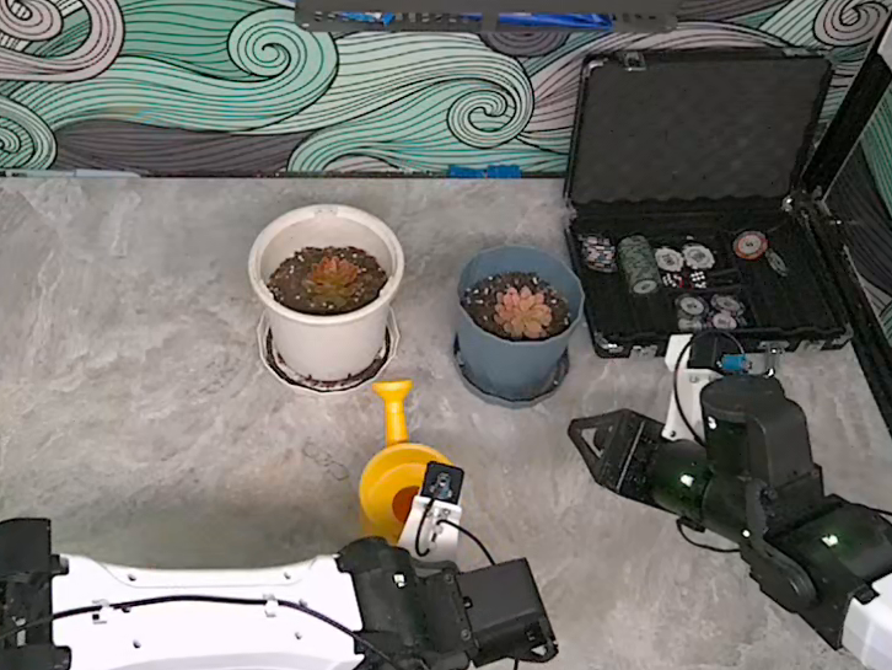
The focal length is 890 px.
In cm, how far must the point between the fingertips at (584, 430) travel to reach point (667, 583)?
20.0
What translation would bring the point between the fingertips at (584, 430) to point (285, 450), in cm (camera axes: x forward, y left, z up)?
15.2, 28.6, -5.2
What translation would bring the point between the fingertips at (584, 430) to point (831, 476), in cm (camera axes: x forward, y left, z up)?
14.0, -29.9, -7.7
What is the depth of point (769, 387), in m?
0.635
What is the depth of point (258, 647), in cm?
48.3
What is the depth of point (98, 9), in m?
1.076
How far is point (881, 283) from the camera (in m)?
1.143
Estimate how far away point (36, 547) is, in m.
0.450
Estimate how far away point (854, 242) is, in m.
1.202
